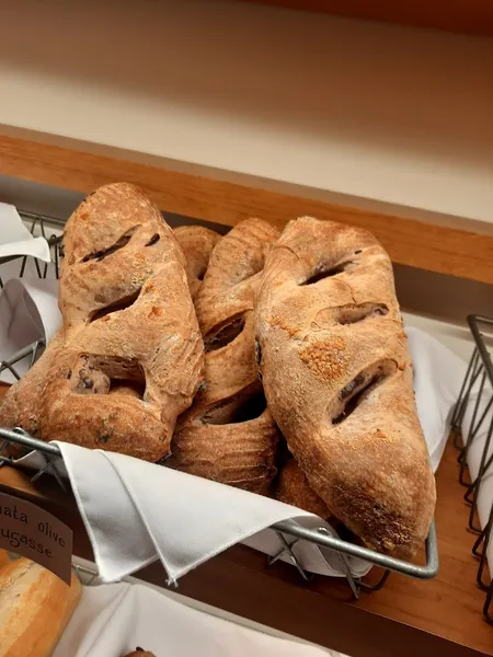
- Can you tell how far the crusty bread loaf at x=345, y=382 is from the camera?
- 824 mm
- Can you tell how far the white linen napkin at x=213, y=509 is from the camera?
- 761 mm
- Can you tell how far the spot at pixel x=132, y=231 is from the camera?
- 972 mm
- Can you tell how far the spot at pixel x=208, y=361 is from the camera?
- 911 mm
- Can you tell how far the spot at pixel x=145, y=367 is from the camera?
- 863 mm
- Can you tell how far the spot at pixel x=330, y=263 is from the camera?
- 964 mm
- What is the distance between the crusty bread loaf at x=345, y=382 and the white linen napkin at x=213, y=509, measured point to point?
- 154 mm
